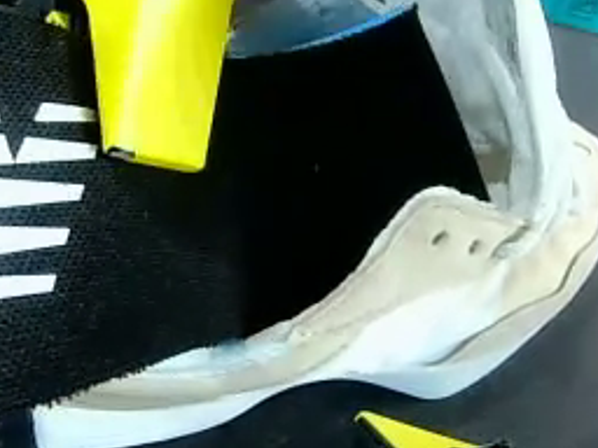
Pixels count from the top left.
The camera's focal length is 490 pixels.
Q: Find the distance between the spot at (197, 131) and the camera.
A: roughly 3.1 in
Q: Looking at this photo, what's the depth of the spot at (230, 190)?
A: roughly 3.6 in
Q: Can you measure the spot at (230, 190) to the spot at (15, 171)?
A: roughly 1.7 in
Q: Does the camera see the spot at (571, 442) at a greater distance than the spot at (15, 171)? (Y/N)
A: Y
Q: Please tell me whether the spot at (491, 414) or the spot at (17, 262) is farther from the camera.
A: the spot at (491, 414)
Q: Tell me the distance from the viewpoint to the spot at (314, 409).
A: roughly 7.3 in
